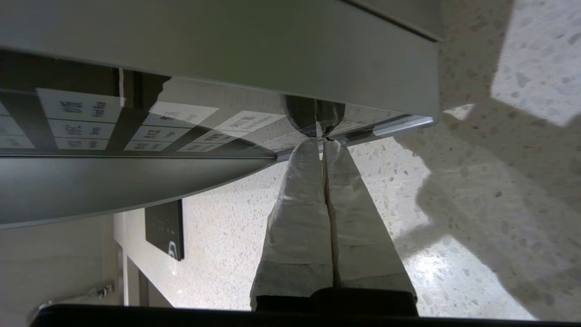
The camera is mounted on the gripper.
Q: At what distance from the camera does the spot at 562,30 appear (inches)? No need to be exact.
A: 4 inches
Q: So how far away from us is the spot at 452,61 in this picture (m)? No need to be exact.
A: 0.13 meters
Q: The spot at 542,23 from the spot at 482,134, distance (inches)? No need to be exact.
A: 2 inches
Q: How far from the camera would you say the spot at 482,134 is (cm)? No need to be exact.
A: 13 centimeters
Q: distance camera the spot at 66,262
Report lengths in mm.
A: 1480 millimeters
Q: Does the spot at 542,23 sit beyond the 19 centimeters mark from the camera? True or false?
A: False
